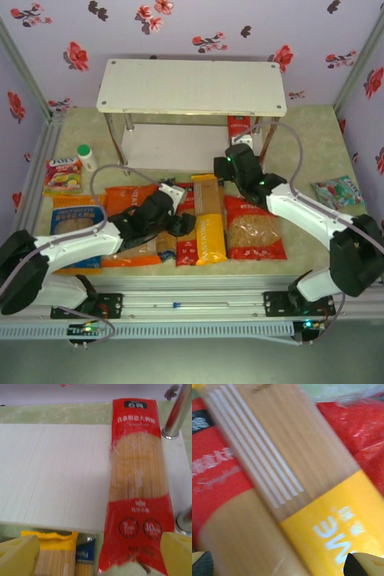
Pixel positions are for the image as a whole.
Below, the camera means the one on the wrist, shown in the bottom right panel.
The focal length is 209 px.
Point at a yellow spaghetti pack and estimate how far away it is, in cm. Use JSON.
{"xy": [320, 511], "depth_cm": 15.3}
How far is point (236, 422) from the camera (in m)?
0.166
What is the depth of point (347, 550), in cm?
14.7
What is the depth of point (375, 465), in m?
0.203
